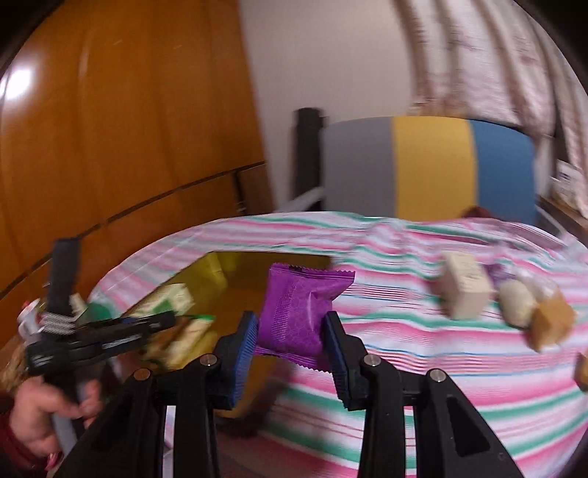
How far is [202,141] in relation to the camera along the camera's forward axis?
3.236 ft

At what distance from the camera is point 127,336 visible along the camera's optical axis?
5.35 inches

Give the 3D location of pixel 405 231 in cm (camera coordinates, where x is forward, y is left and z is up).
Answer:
(46.4, -26.7, 5.9)

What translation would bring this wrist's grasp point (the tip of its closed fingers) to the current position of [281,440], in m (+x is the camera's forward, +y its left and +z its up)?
(0.025, 0.008, -0.129)

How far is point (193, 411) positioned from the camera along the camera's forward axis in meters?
0.050

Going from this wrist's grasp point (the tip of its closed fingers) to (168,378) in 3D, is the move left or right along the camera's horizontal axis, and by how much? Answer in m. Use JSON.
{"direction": "left", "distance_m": 0.046}

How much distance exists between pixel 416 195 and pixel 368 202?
23.3 cm

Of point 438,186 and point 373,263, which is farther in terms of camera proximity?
point 438,186

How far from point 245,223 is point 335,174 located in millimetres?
576

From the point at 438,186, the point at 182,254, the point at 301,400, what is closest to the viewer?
the point at 301,400

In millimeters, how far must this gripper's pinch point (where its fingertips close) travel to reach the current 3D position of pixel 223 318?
238

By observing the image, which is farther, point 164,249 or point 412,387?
point 164,249

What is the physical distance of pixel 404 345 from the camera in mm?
224

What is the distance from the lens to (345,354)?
0.272ft

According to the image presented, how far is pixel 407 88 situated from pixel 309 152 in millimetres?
691

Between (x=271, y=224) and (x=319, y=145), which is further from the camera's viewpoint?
(x=319, y=145)

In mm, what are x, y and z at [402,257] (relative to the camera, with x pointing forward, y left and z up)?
(383, -213, 0)

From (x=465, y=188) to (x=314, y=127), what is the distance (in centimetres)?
84.0

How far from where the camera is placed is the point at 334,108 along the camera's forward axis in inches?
43.16

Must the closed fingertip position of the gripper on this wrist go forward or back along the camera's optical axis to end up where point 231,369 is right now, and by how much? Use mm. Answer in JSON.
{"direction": "back", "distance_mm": 55}

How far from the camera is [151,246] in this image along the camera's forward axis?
748 mm

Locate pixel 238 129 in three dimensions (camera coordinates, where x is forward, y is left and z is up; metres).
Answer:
(1.188, 0.306, 0.770)

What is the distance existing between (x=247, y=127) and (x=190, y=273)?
1.199 m

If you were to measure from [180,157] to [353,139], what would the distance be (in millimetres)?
827

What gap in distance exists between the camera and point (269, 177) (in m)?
1.525

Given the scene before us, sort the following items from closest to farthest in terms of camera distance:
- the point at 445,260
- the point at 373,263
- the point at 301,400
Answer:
1. the point at 301,400
2. the point at 445,260
3. the point at 373,263

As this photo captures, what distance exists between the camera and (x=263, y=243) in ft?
1.846
